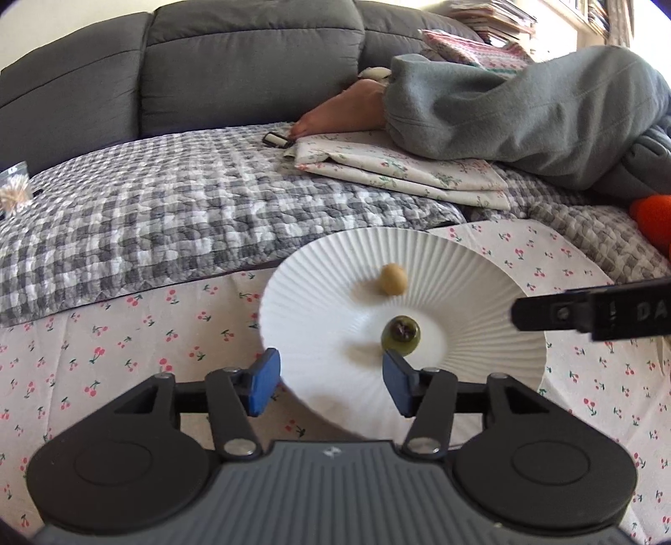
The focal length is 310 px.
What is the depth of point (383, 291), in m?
0.276
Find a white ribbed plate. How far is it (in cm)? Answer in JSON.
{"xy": [469, 330], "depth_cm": 24.1}
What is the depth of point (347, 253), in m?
0.283
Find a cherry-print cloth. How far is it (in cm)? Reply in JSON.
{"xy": [125, 343], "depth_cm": 22.8}
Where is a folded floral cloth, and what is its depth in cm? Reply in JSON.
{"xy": [402, 167], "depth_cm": 37.2}
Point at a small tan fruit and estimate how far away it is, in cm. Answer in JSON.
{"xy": [393, 279], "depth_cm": 26.7}
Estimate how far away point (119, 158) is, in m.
0.490
